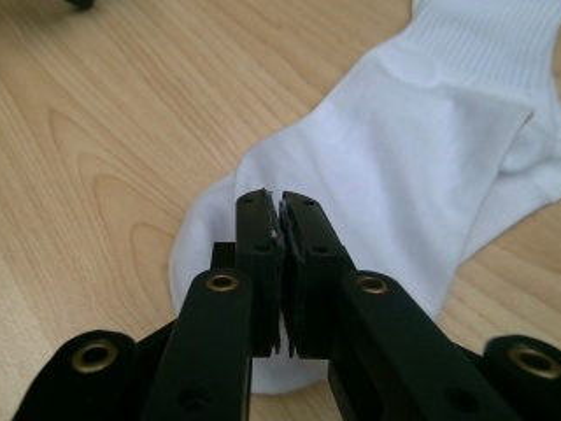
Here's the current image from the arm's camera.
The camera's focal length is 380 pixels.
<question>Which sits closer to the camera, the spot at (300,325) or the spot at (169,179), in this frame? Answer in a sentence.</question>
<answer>Out of the spot at (300,325) and the spot at (169,179), closest to the camera is the spot at (300,325).</answer>
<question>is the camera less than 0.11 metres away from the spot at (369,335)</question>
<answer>Yep.</answer>
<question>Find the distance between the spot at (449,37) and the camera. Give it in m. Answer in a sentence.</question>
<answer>Seen from the camera, the spot at (449,37) lies at a depth of 0.216 metres.</answer>
